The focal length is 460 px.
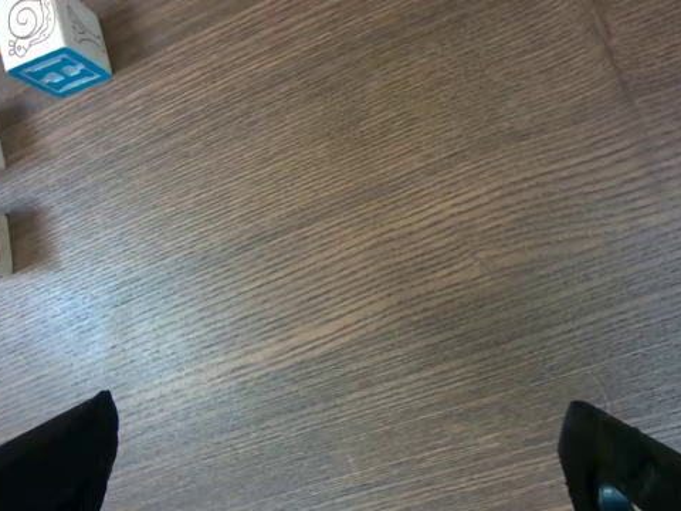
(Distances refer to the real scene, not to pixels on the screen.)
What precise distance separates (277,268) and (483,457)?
0.111m

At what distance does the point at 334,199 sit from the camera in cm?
19.2

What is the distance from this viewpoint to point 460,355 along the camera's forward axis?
0.182 meters

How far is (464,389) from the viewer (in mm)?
181

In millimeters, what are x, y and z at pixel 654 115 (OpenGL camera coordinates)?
(120, 53, -174)

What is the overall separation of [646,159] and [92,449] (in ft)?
0.654

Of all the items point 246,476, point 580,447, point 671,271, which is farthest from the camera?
point 246,476

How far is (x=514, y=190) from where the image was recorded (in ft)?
0.595

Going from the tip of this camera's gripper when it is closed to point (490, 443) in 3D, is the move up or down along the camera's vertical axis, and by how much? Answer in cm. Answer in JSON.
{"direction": "down", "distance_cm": 3.9}

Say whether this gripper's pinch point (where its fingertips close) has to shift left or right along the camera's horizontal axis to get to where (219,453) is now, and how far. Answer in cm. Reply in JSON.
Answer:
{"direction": "left", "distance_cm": 5.1}

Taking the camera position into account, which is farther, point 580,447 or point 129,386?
point 129,386

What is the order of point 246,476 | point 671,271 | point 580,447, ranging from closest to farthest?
point 580,447 < point 671,271 < point 246,476

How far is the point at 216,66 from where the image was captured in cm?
20.3

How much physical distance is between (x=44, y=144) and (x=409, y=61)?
172 millimetres

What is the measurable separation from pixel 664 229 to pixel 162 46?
0.223 m

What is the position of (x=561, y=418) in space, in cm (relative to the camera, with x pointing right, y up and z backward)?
(8.4, -6.2, -17.5)

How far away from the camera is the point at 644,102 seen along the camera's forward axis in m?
0.175

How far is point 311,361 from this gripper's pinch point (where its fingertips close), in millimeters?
97

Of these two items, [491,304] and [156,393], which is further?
[156,393]

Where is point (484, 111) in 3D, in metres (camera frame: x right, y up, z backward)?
(0.058, 0.058, -0.184)

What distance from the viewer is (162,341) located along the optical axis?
0.661 feet

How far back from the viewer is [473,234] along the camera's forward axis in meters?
0.183

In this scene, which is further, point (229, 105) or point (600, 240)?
point (229, 105)

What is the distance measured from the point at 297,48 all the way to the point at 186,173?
0.238ft

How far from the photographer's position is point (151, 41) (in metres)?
0.208

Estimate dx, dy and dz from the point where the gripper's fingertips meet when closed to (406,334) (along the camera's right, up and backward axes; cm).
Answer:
(2.7, 0.3, -9.1)

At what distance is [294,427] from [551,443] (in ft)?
0.332
